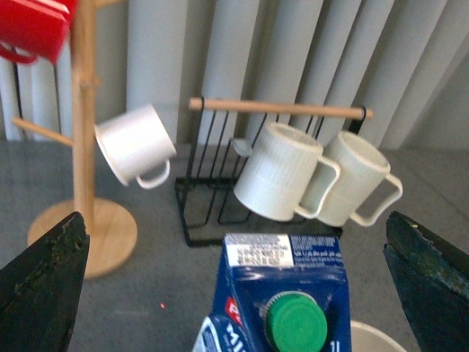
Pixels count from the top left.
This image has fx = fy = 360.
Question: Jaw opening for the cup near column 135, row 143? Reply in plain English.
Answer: About 6.7 cm.

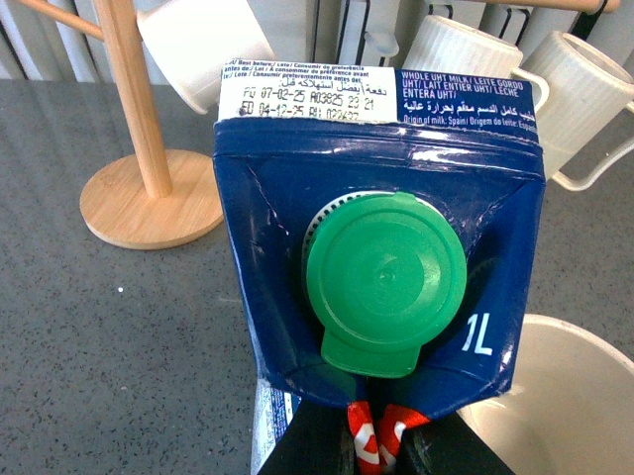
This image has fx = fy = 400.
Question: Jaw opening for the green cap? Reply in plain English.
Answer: About 2.8 cm.

